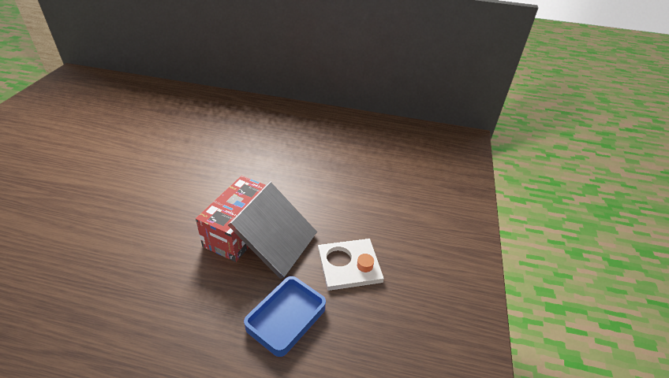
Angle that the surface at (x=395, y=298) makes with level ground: 0°
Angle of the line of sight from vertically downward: 48°
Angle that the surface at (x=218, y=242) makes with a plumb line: 0°
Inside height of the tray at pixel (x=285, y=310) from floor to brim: 1.5 cm
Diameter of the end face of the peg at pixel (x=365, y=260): 2.9 cm
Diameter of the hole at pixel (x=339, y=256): 4.6 cm
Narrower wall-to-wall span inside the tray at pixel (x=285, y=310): 7.0 cm
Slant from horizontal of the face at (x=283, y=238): 40°
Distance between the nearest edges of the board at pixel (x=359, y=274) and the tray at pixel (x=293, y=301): 2.4 cm
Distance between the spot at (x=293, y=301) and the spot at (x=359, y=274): 12.1 cm
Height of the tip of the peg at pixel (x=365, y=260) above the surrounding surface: 1.5 cm
